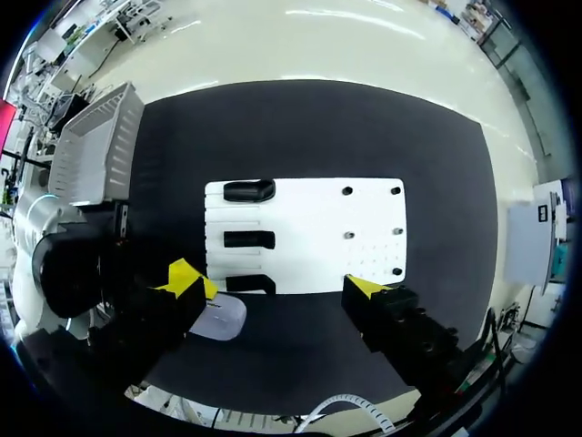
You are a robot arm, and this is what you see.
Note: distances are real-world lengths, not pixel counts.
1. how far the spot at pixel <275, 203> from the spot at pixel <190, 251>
14.3 cm
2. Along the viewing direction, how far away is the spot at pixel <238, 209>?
25.6 cm
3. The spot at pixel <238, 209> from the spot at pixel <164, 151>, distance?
17.4 cm
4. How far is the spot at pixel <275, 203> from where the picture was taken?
25.6 cm
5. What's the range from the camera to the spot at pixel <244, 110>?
27.3 cm
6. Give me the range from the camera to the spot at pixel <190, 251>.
25.7 cm
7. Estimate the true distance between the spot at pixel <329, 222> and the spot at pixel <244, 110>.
21.6 cm
